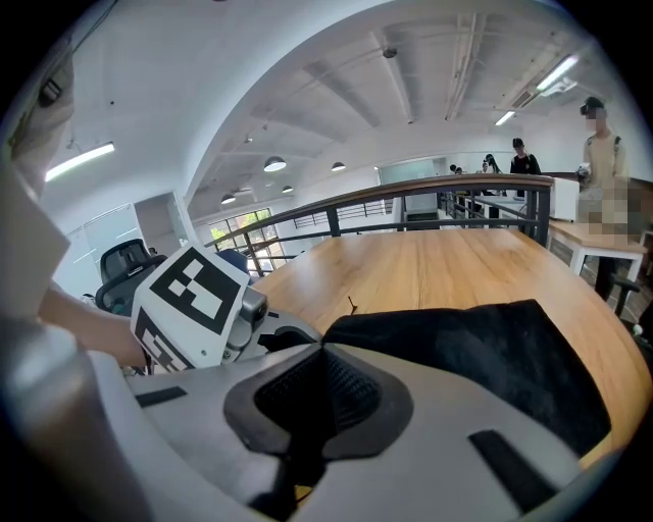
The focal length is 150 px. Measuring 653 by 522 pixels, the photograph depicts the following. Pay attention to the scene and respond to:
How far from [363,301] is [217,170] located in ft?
19.086

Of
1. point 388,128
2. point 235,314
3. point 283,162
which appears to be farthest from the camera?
point 388,128

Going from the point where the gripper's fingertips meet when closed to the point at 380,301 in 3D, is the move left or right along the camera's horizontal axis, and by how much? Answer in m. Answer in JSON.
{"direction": "right", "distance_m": 0.113}

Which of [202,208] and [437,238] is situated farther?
[202,208]

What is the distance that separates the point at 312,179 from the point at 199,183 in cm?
506.6

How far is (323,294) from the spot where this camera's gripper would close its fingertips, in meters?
0.260

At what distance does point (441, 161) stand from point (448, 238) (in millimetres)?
6709

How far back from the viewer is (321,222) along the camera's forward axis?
6420 mm

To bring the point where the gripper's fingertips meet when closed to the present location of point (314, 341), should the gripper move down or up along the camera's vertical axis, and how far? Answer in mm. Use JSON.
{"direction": "down", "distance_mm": 32}

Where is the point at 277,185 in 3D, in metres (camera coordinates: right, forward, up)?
(-2.111, 5.963, 3.492)

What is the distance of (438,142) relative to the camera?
3646 mm

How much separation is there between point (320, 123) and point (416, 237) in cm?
494.5

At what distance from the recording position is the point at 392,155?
15.232 feet

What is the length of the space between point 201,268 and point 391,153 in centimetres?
657.7

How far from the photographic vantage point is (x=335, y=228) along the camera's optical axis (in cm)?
102.5

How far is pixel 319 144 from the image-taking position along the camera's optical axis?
4726 mm

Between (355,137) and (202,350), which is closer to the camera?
(202,350)

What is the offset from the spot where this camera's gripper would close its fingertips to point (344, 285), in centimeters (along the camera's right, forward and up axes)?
(5.2, 27.0, 0.4)

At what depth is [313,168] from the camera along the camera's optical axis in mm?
5979

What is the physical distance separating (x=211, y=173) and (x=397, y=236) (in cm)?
572.2

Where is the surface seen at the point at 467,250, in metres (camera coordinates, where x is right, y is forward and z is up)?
(0.431, 0.369, 0.049)

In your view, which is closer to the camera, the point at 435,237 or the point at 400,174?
the point at 435,237

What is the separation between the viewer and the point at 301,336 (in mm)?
160

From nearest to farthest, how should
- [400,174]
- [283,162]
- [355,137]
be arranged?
1. [283,162]
2. [355,137]
3. [400,174]

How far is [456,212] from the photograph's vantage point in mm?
2542

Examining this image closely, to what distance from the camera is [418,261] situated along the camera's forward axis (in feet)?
1.288

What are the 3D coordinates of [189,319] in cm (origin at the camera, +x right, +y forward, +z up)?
(-8.0, 7.0, -3.1)
